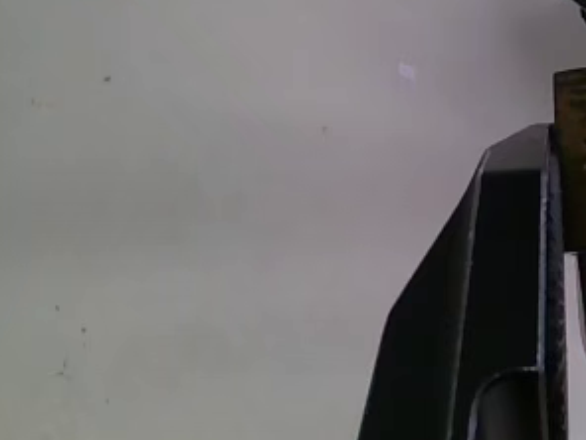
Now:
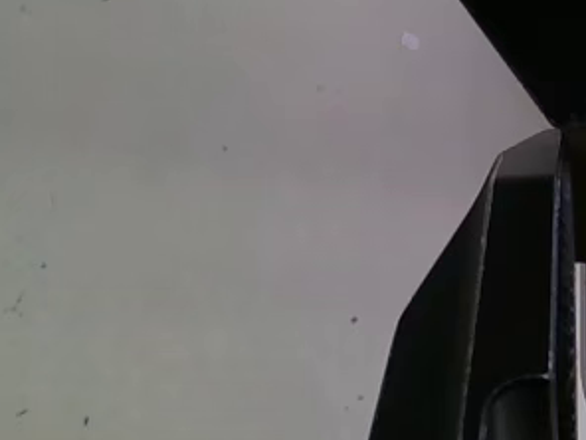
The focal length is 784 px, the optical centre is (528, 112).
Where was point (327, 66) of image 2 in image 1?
[333, 109]
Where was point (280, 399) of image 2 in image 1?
[331, 431]
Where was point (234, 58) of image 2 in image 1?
[241, 116]
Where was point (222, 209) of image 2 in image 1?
[249, 257]
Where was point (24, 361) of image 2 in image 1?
[76, 423]
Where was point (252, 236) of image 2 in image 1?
[282, 279]
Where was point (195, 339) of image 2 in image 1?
[238, 383]
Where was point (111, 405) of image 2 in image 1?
out of view
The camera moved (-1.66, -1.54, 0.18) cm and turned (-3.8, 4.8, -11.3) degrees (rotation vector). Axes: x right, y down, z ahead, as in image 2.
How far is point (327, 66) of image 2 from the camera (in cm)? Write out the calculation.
Match in image 1: (333, 109)
Lens distortion: small
With the camera's turn undone = (333, 109) rotated by (3.8, -4.8, 11.3) degrees = (271, 11)
Parallax in x = 271 - 327 = -56 px
Pixels from centre = 271 - 528 = -257 px
Depth = (focal length · move right - pixels from centre · move ahead) / parallax = (784 · (-1.66) - (-257) · 0.18) / (-56) = (-1301.44 - (-46.26)) / (-56) = -1255.18 / (-56) = 22.4 cm
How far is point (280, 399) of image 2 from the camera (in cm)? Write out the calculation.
Match in image 1: (331, 431)
Lens distortion: small
With the camera's turn undone = (331, 431) rotated by (3.8, -4.8, 11.3) degrees = (211, 329)
Parallax in y = 329 - 399 = -70 px
Pixels from centre = 329 - 112 = 217 px
Depth = (focal length · move down - pixels from centre · move ahead) / parallax = (784 · (-1.54) - 217 · 0.18) / (-70) = (-1207.36 - 39.06) / (-70) = -1246.42 / (-70) = 17.8 cm
